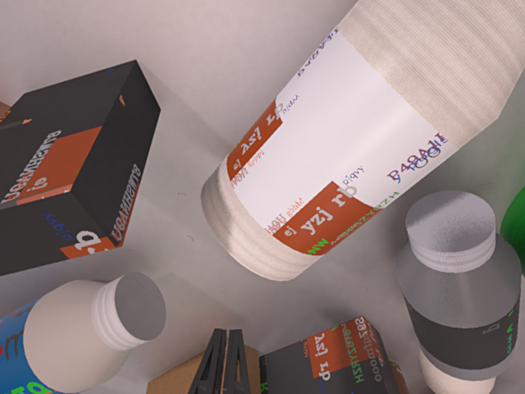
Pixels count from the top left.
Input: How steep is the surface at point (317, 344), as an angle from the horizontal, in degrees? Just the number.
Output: 90
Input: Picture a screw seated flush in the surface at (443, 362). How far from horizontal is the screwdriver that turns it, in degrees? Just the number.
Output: 45
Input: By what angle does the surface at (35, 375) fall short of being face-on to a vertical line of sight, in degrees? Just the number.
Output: 27
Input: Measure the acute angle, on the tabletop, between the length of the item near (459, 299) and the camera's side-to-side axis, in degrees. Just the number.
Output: 66
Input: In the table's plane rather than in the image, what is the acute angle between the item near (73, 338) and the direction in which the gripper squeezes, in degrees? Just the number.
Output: 33
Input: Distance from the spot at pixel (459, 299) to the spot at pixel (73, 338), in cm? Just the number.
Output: 15
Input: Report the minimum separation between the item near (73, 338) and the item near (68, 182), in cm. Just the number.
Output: 6
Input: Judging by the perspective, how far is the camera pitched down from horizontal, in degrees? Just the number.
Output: 49
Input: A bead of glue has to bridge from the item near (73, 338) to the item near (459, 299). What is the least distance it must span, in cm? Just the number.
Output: 11
